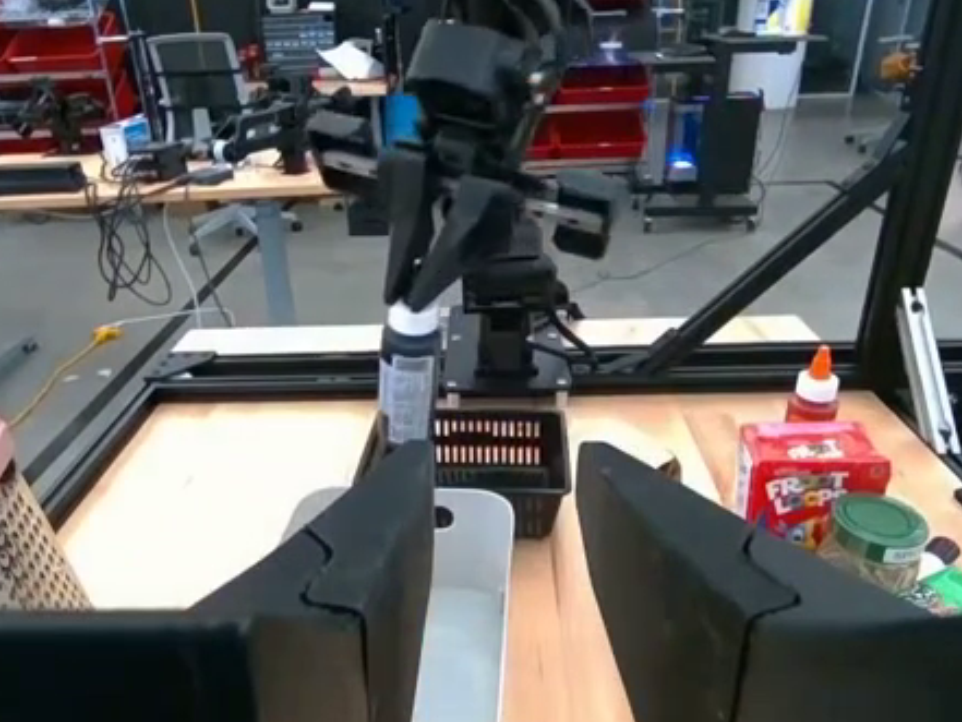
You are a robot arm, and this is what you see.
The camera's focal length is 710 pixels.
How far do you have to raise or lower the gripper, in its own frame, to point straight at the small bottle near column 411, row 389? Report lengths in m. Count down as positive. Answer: 0.12
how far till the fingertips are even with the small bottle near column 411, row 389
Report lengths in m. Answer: 0.31
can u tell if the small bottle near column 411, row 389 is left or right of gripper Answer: left
